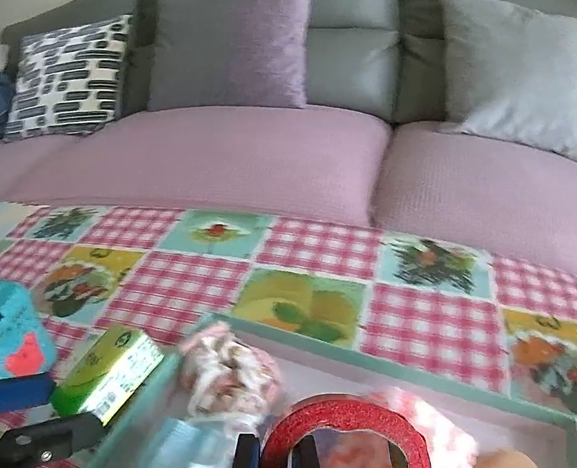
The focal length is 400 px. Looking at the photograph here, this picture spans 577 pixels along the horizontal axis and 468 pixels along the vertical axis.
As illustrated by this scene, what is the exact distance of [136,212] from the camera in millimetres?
513

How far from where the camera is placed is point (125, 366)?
180 millimetres

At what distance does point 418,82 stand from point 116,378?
941mm

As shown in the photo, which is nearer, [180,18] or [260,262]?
[260,262]

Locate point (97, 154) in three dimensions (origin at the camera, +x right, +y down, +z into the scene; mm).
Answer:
(-391, -188, 766)

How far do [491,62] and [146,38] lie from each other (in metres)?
0.953

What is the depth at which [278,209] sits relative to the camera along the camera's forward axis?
52.2 centimetres

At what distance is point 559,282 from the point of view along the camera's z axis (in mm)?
366

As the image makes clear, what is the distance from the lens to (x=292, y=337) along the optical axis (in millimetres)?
280

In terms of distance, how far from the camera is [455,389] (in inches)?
9.26

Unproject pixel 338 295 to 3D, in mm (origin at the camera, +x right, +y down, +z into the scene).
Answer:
(46, 56, 360)

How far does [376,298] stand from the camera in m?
0.354

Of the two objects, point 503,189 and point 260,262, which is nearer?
point 260,262

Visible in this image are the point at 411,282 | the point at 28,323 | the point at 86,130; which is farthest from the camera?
the point at 86,130

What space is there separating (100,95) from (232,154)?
0.623m

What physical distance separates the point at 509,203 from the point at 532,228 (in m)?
0.061

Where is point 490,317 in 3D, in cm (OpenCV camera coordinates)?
(18.5, 6.6, 32.5)

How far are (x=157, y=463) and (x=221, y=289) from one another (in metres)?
0.207

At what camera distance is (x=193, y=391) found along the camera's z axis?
0.242m

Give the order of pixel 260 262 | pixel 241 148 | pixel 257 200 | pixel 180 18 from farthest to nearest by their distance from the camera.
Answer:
pixel 180 18
pixel 241 148
pixel 257 200
pixel 260 262

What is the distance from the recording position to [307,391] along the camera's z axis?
26.7cm

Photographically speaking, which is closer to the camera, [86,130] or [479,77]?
[479,77]

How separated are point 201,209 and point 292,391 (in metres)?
0.320
